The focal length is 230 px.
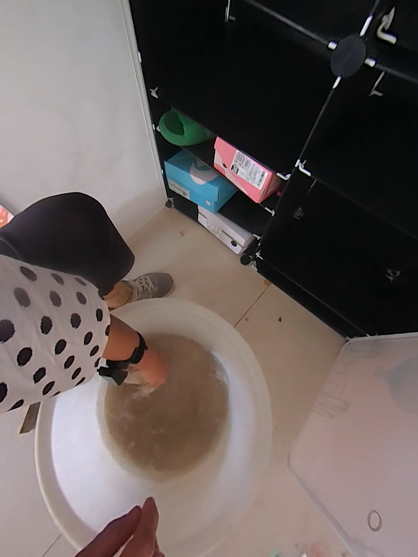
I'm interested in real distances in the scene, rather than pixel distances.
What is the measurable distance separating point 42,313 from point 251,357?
468 mm

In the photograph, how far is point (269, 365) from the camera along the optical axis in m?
0.710

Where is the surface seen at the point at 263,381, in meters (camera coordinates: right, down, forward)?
(0.127, 0.243, 0.558)

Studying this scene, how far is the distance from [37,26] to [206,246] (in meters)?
0.617

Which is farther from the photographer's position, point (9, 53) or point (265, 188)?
point (265, 188)

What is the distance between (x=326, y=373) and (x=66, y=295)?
0.693 metres

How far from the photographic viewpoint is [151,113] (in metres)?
0.540

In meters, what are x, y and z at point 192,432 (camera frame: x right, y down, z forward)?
(-0.048, 0.406, 0.619)

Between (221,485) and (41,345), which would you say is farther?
(221,485)

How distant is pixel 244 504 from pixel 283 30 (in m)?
0.979

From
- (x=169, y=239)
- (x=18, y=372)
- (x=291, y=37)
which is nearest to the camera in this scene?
(x=18, y=372)

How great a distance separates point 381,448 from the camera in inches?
17.95

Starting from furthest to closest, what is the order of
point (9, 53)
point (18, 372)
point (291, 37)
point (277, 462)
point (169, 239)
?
point (169, 239) → point (277, 462) → point (291, 37) → point (9, 53) → point (18, 372)

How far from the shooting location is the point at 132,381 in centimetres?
60.6

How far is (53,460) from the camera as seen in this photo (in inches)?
19.92

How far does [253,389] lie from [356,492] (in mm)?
233

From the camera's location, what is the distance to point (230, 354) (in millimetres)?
607

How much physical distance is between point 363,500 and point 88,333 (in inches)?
20.06

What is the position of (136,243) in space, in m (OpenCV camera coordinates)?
(-0.260, -0.129, 0.778)

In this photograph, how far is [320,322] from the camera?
0.726 metres

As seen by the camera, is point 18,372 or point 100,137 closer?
point 18,372

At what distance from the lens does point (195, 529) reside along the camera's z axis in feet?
1.557

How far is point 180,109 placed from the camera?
0.536 meters
